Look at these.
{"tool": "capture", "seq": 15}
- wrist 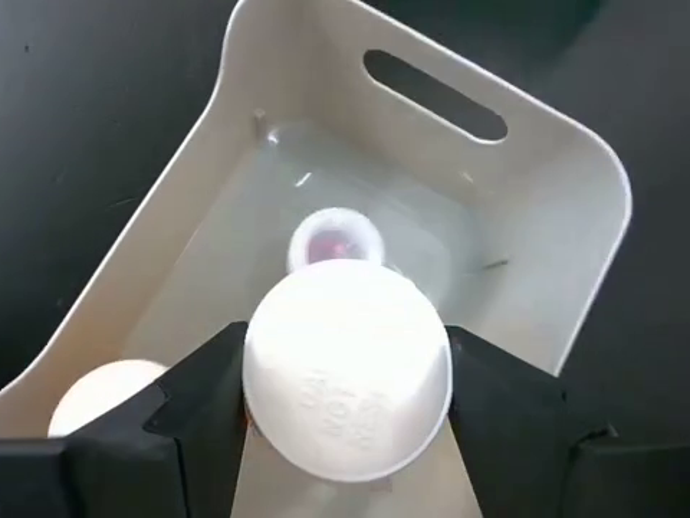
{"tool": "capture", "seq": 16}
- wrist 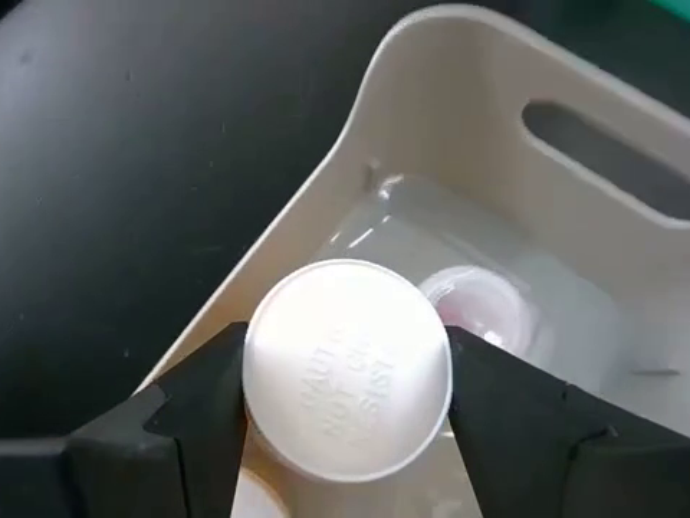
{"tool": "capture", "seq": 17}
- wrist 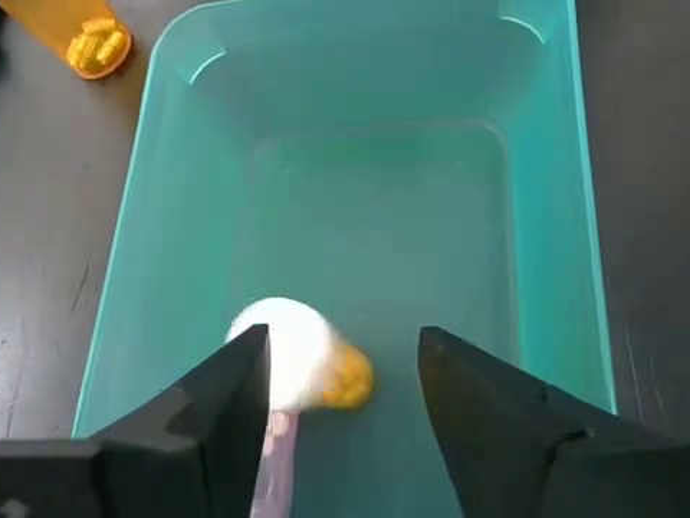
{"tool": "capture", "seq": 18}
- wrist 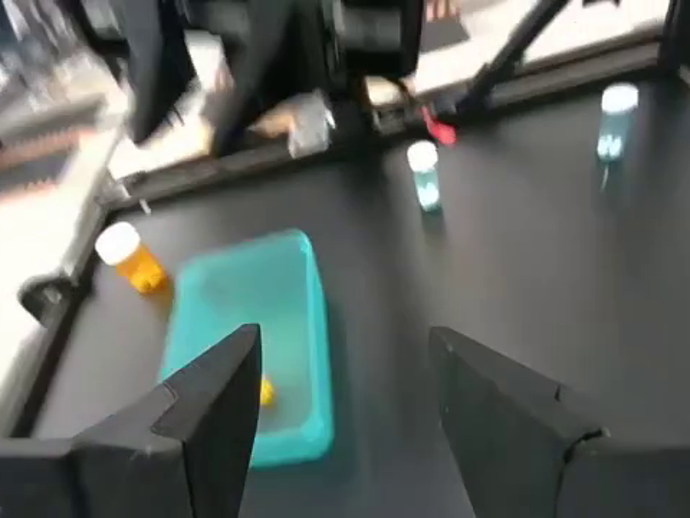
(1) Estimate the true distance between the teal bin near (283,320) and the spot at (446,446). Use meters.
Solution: 0.183 m
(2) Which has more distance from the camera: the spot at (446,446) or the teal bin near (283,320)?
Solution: the teal bin near (283,320)
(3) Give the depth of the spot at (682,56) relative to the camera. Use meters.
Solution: 0.523 m
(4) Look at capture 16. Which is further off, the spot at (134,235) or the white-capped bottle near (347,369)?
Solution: the spot at (134,235)
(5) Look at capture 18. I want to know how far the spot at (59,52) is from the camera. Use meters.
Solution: 3.803 m
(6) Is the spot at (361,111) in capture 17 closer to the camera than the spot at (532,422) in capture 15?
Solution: no
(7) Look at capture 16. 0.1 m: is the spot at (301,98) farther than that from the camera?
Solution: yes
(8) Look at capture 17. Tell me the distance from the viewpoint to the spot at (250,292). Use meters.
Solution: 0.183 m
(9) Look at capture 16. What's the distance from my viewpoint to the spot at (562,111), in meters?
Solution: 0.212 m
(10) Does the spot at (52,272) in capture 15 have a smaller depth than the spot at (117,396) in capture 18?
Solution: yes
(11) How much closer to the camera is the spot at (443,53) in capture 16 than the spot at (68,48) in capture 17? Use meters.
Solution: 0.097 m
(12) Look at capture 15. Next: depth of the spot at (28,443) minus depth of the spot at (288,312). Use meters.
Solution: -0.064 m
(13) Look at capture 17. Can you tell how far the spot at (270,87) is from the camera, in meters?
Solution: 0.176 m
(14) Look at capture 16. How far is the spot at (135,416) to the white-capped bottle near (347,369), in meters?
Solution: 0.042 m
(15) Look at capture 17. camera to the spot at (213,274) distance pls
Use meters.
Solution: 0.174 m
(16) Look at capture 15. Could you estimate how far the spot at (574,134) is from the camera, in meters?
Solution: 0.151 m
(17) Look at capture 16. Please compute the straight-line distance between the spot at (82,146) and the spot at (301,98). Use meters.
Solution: 0.098 m
